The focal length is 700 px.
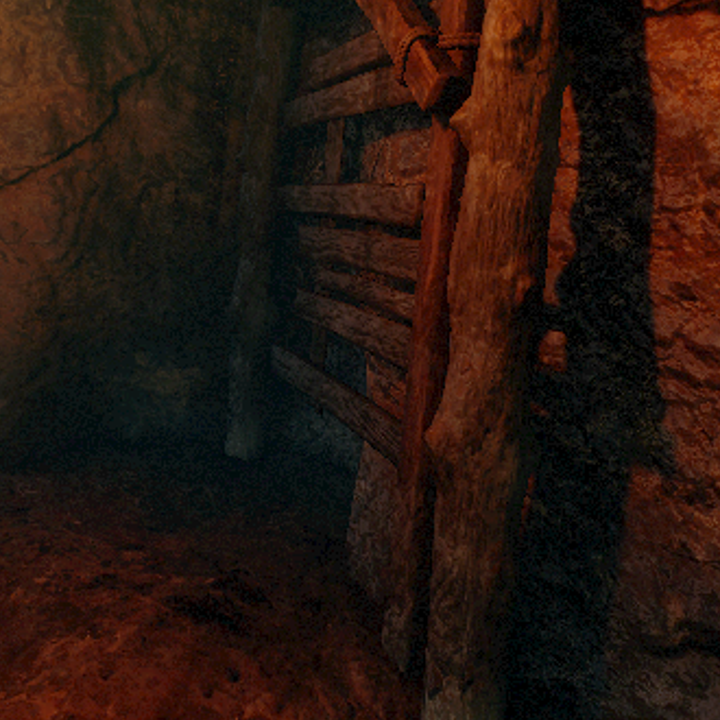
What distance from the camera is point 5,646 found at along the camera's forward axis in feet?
11.0

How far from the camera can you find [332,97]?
188 inches

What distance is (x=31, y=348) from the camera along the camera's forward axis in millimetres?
5350

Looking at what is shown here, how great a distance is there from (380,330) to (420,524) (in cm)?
119

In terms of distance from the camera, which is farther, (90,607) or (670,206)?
(90,607)

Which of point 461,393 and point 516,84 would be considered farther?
point 461,393

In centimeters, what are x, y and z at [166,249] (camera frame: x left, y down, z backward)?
(174, -100, -603)

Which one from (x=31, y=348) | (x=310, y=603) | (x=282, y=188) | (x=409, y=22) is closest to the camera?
(x=409, y=22)

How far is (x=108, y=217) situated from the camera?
564 centimetres

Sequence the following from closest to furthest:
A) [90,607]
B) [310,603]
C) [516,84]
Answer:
[516,84]
[90,607]
[310,603]

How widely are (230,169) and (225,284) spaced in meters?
1.06

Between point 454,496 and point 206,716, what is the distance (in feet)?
4.41

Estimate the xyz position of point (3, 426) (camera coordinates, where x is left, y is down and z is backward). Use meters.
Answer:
(2.72, 0.49, -5.20)

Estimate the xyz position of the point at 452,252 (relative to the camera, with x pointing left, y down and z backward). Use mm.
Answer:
(-376, -468, -2937)

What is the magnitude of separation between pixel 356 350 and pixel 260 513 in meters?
1.63

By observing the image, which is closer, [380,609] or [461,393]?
[461,393]

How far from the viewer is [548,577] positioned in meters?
3.65

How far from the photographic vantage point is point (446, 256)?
325 cm

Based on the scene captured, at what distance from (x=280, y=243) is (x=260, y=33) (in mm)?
1842

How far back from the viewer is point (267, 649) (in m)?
3.57

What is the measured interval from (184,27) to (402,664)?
5.04 meters

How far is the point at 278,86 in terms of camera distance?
18.4 ft

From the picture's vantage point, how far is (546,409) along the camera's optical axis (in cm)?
368
